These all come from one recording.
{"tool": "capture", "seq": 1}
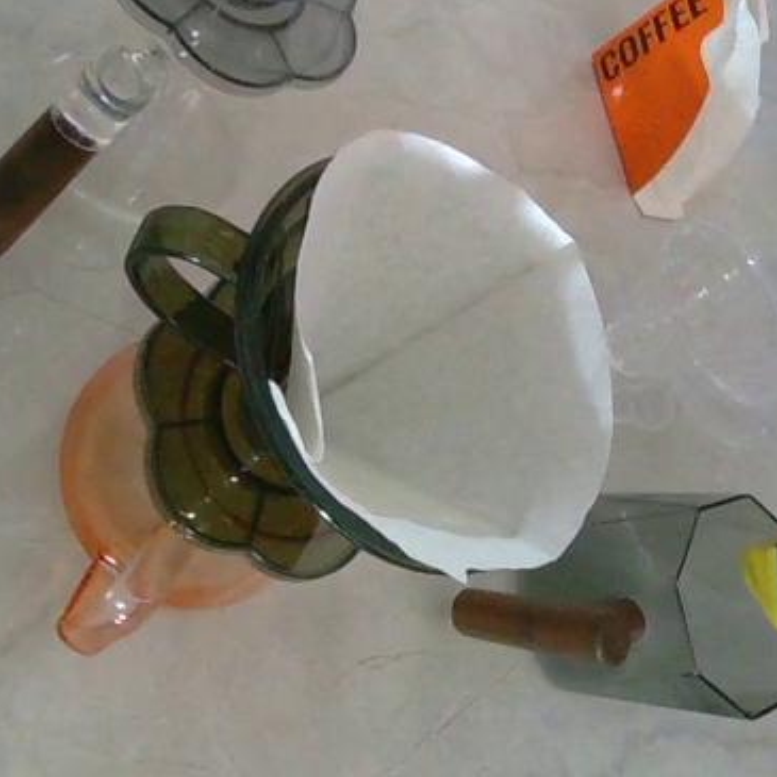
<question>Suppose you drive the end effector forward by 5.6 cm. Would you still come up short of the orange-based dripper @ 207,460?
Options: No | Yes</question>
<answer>Yes</answer>
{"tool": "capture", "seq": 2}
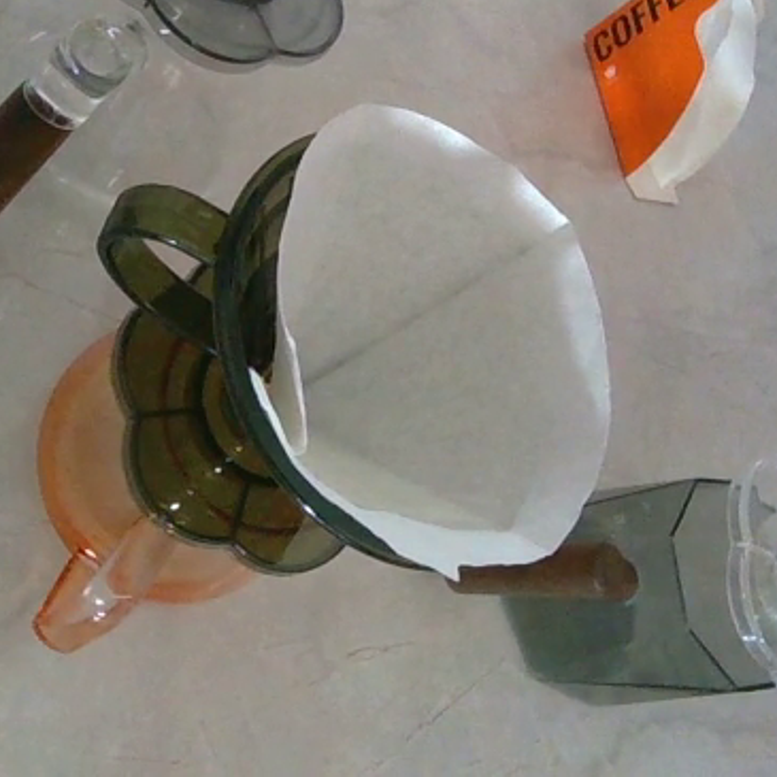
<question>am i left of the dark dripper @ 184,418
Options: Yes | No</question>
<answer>No</answer>
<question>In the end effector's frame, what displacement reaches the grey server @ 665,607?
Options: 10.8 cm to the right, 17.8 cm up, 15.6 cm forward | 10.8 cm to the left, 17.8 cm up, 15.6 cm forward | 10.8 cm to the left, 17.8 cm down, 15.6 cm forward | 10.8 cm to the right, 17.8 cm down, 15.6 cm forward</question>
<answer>10.8 cm to the right, 17.8 cm down, 15.6 cm forward</answer>
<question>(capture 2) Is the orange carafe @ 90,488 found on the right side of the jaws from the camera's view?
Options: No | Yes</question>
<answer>No</answer>
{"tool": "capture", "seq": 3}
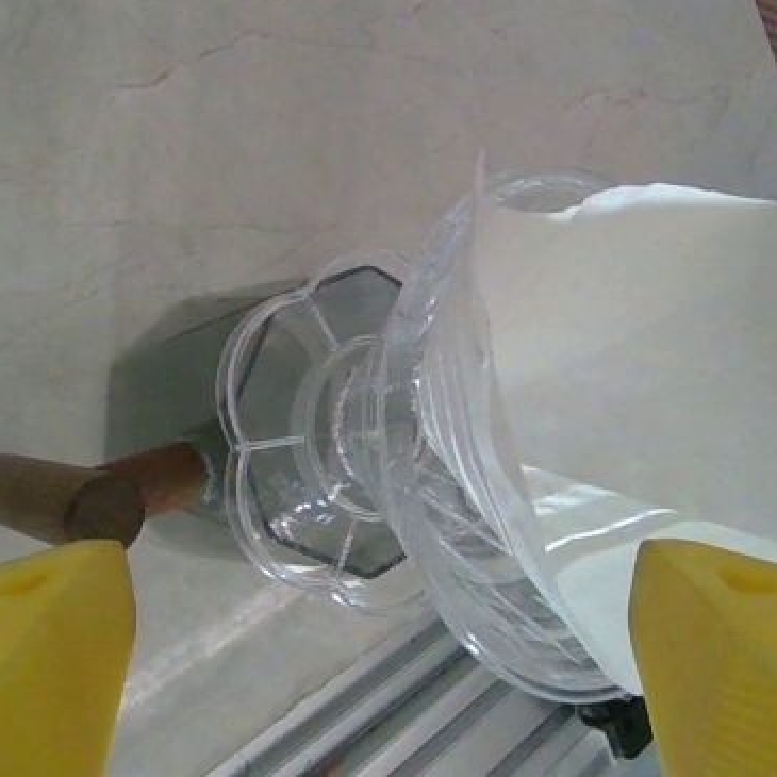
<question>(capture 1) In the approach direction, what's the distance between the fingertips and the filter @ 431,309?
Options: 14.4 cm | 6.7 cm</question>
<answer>14.4 cm</answer>
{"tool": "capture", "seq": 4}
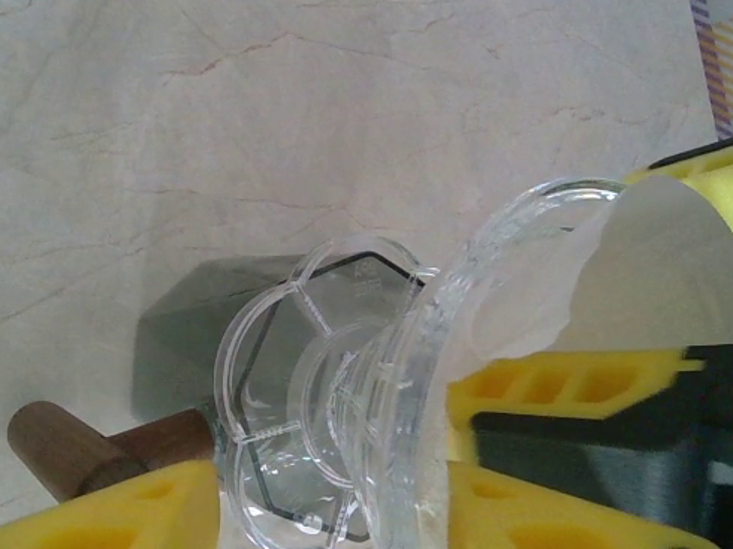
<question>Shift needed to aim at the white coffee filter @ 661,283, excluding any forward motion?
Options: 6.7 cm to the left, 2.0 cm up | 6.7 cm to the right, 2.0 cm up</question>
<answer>6.7 cm to the right, 2.0 cm up</answer>
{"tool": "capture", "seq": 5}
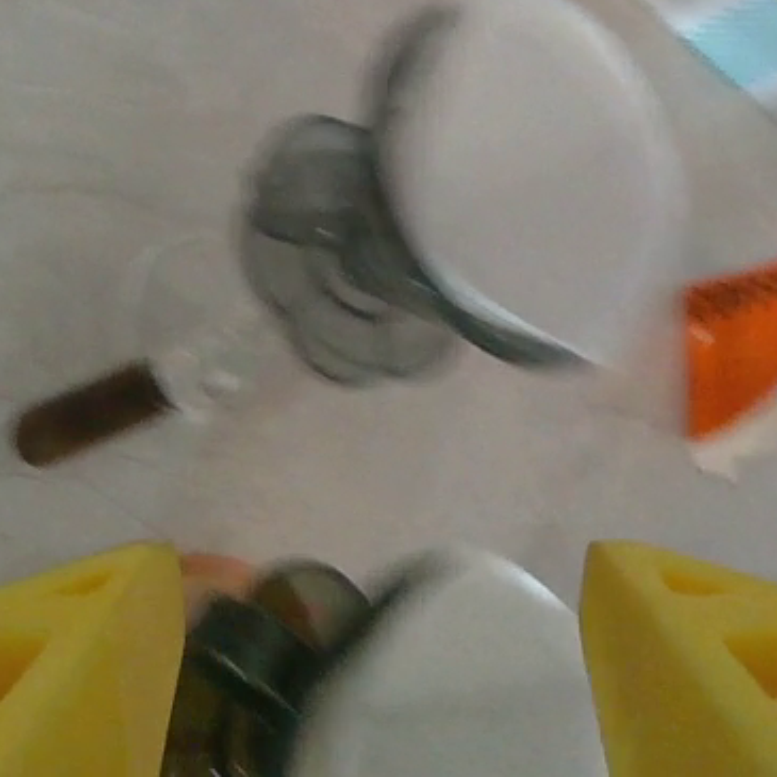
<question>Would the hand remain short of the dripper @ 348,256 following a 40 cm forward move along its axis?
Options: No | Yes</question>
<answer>No</answer>
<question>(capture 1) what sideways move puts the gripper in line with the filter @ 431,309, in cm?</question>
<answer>1.6 cm to the right.</answer>
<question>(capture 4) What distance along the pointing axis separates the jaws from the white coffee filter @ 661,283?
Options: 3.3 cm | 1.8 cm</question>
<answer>3.3 cm</answer>
